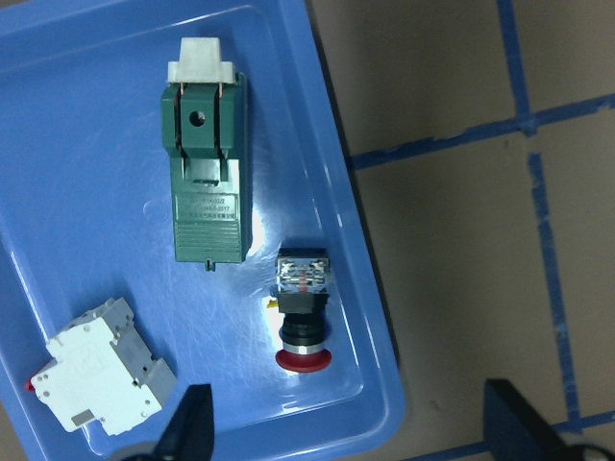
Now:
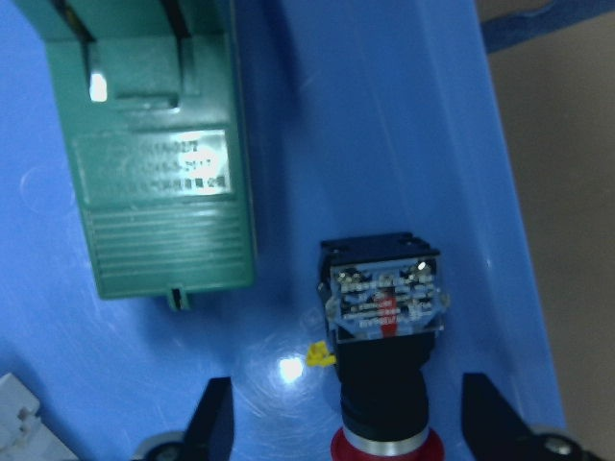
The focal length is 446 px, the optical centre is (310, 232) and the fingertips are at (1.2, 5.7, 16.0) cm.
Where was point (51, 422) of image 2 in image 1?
[137, 325]
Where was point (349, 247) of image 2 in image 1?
[290, 250]
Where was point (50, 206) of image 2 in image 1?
[155, 218]
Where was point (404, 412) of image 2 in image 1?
[309, 332]
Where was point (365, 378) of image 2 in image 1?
[291, 314]
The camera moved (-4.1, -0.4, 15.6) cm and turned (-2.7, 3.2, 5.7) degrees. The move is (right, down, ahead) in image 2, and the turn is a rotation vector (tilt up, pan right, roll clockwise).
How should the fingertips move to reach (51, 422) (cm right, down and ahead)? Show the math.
Same point in image 1: (137, 325)
Lens distortion: small
Corrected for the turn = (137, 325) rotated by (2.7, -3.2, -5.7) degrees = (119, 323)
Disparity in y = 323 - 422 = -99 px
Pixels from centre = 323 - 232 = 91 px
Depth = (focal length * move down - pixels from centre * move ahead) / disparity = (446 * (-0.4) - 91 * 15.6) / (-99) = (-178.4 - 1419.6) / (-99) = -1598 / (-99) = 16.1 cm
Right of the camera = (x - centre x) * depth / focal length = (51 - 310) * 16.1 / 446 = -9.3 cm
Down from the camera = (y - centre y) * depth / focal length = (422 - 232) * 16.1 / 446 = 6.9 cm
Offset = (right, down, depth) - fingertips = (-9.3, 6.9, 16.1) - (1.2, 5.7, 16.0) = (-10.5, 1.2, 0.1) cm
Between the fingers? no
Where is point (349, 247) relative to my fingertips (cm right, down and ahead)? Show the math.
Same point in image 1: (290, 250)
Lens distortion: small
Corrected for the turn = (290, 250) rotated by (2.7, -3.2, -5.7) degrees = (266, 232)
Disparity in x = 266 - 349 = -83 px
Pixels from centre = 266 - 310 = -44 px
Depth = (focal length * move right - pixels from centre * move ahead) / disparity = (446 * (-4.1) - (-44) * 15.6) / (-83) = (-1828.6 - (-686.4)) / (-83) = -1142.2 / (-83) = 13.8 cm
Right of the camera = (x - centre x) * depth / focal length = (349 - 310) * 13.8 / 446 = 1.2 cm
Down from the camera = (y - centre y) * depth / focal length = (247 - 232) * 13.8 / 446 = 0.5 cm
Offset = (right, down, depth) - fingertips = (1.2, 0.5, 13.8) - (1.2, 5.7, 16.0) = (0.0, -5.2, -2.2) cm
Between the fingers? no
